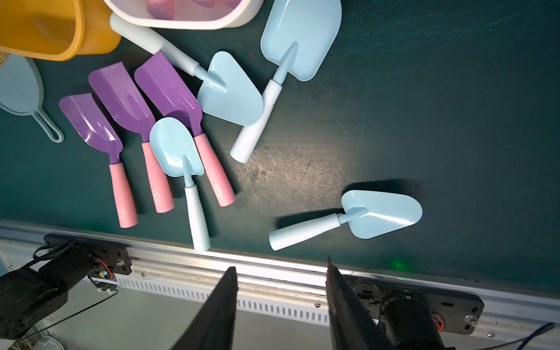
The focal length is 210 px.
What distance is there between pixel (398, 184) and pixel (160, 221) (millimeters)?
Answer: 384 mm
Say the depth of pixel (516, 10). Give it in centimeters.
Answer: I'd estimate 19 cm.
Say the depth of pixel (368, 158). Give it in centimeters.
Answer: It's 26 cm away.
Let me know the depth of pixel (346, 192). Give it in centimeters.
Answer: Looks like 28 cm.
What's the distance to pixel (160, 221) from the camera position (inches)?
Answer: About 14 in from the camera.
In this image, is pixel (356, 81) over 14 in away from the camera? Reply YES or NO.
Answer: NO
